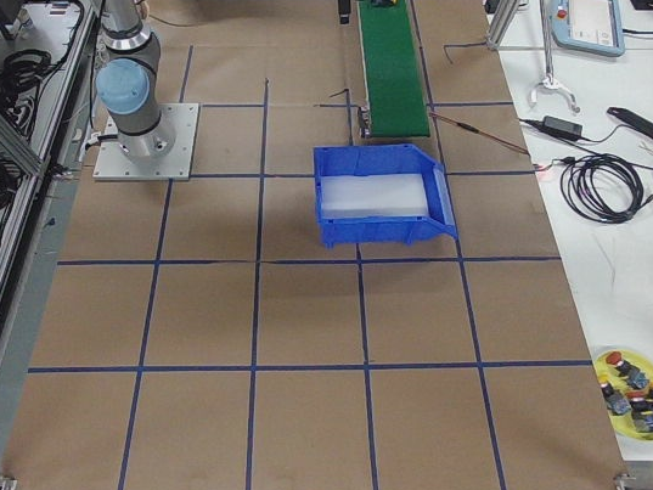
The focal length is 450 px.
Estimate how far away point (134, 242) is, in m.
1.088
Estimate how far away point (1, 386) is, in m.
1.678
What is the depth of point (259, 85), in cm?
134.1
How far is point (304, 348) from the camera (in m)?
0.965
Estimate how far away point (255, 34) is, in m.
1.451
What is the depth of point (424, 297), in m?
1.016
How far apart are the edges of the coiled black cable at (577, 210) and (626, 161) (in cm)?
21.7
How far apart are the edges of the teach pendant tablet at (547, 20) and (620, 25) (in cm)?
24.3
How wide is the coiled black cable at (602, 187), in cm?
21.8
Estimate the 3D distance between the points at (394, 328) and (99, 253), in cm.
71.2
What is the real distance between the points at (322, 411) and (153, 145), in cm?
75.9
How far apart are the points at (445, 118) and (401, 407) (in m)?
0.769
